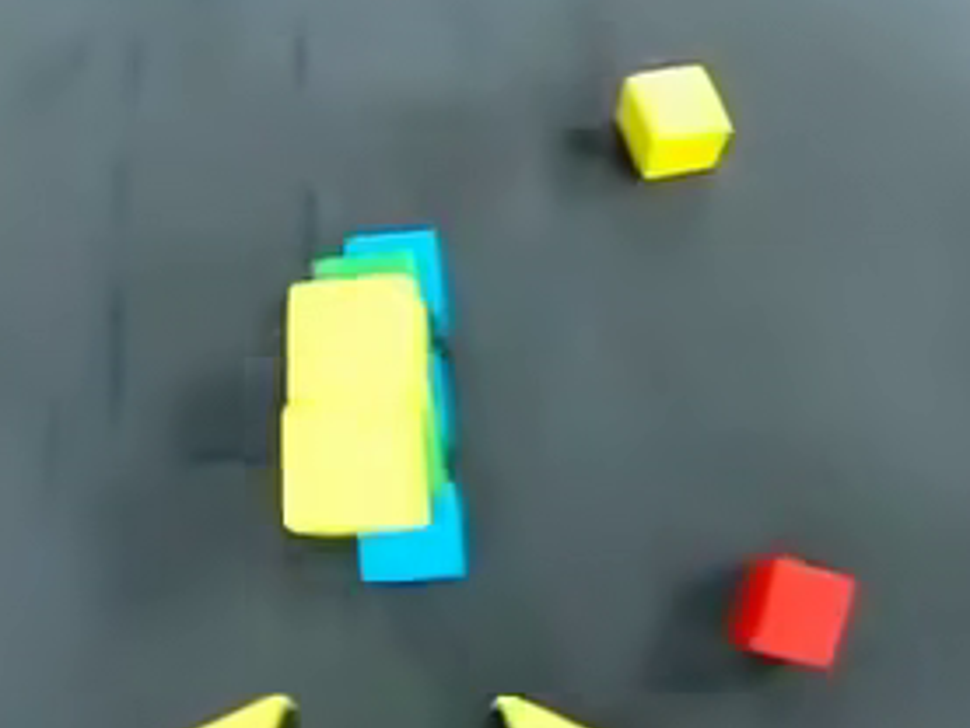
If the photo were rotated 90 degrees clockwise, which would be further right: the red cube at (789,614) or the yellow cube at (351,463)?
The yellow cube.
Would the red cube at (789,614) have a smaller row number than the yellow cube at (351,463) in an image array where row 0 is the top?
No.
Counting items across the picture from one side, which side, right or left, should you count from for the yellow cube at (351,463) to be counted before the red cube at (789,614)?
Left.
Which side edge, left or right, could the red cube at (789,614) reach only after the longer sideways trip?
Left.
